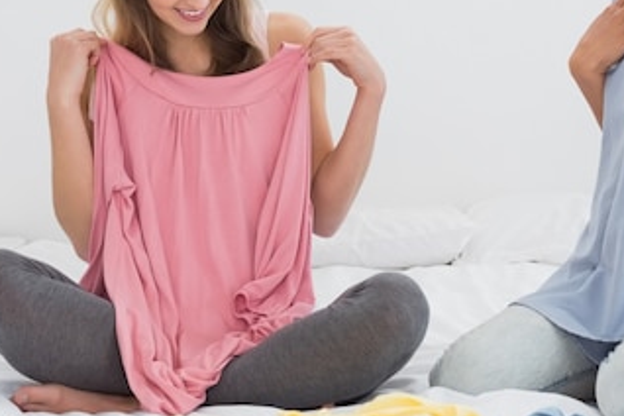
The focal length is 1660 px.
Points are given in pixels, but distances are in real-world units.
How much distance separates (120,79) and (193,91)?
0.11 m

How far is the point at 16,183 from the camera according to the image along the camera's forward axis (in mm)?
3762

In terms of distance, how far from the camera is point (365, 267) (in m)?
3.24

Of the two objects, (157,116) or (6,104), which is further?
(6,104)

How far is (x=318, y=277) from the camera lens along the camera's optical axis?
311cm

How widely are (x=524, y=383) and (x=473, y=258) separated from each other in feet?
3.25

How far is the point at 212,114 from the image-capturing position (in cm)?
242

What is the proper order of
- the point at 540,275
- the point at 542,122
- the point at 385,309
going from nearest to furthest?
the point at 385,309 → the point at 540,275 → the point at 542,122

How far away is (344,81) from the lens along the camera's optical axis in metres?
3.66

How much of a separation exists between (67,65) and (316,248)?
959 mm

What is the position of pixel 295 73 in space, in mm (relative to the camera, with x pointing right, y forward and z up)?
(-25, 2445, 198)

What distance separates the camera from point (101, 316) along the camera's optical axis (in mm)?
2254

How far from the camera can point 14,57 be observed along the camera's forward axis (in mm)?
3719

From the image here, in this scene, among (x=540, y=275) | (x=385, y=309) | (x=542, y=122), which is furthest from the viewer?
(x=542, y=122)

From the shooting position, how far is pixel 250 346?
90.1 inches

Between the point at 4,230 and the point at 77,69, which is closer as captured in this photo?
the point at 77,69

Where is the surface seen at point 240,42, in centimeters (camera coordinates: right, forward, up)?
(-11, 248, 25)

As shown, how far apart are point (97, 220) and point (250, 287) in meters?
0.25

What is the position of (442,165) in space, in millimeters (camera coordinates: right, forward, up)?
(291, 3693, 94)

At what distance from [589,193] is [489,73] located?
1.13ft

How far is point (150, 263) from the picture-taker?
2.36 m

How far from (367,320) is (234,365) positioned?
191mm

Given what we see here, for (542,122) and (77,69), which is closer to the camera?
(77,69)
